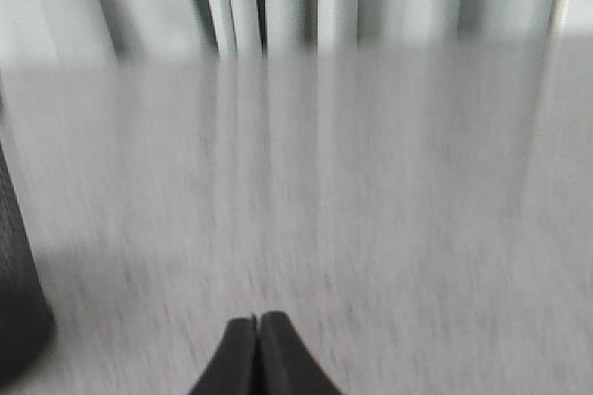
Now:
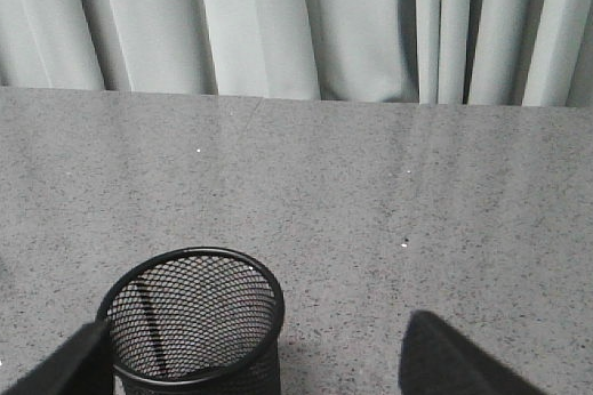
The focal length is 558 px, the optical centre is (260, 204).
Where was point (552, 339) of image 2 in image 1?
[357, 196]
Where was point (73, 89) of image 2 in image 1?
out of view
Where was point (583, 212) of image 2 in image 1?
[377, 106]
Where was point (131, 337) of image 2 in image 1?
out of view
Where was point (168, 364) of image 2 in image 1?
out of view
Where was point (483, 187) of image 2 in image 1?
[284, 102]
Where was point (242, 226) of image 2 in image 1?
[16, 162]
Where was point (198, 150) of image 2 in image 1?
out of view
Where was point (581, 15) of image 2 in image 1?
out of view
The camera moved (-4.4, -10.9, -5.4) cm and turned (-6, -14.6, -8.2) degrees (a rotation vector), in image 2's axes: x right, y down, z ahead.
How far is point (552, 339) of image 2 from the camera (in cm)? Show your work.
In image 1: (357, 196)
Lens distortion: small
Corrected for the turn = (357, 196) rotated by (6, 14.6, 8.2) degrees = (519, 160)
Disparity in y = 160 − 339 = -179 px
Pixels from centre = 160 − 204 = -44 px
Depth = (focal length × move down − pixels from centre × move ahead) ÷ disparity = (558 × (-10.9) − (-44) × (-5.4)) ÷ (-179) = (-6082.2 − 237.6) ÷ (-179) = -6319.8 ÷ (-179) = 35.3 cm
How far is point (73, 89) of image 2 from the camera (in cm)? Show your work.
In image 1: out of view, so can't triangulate
Estimated depth ≈ 74.5 cm
